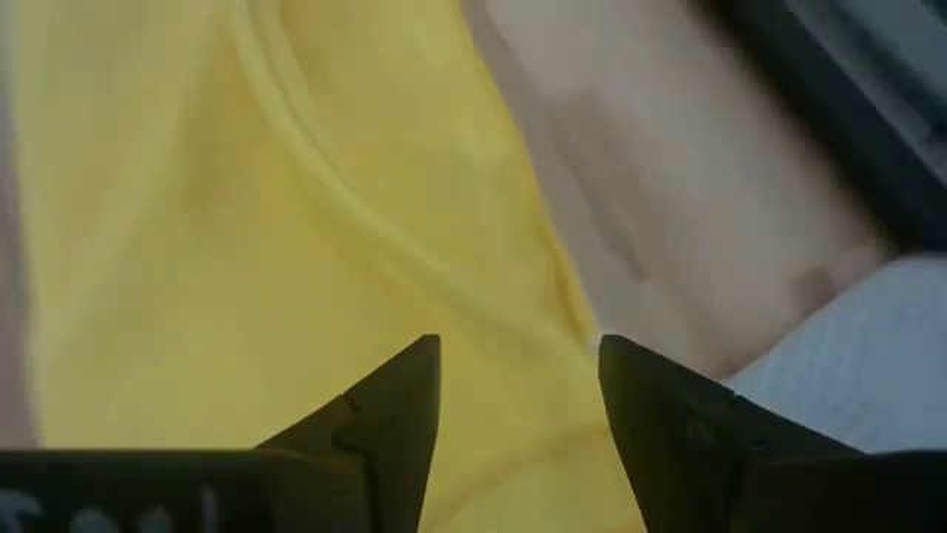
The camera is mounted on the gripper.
sideways alignment to the cloth located at 284,213:
0.091 m left
remaining stroke from the fingertips to the cloth located at 284,213:
0.103 m
the cloth located at 284,213 vertical offset from gripper line, end-effector frame:
0.006 m up
